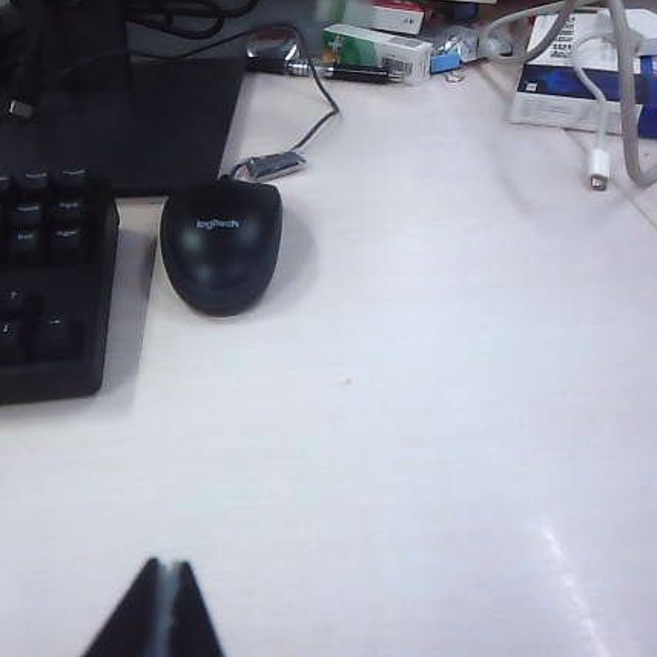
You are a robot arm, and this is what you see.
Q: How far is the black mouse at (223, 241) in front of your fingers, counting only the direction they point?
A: 23.1 cm
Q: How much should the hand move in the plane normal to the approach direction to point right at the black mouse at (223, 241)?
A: right 0.1 cm and down 5.8 cm
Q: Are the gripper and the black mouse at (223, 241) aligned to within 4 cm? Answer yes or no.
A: no
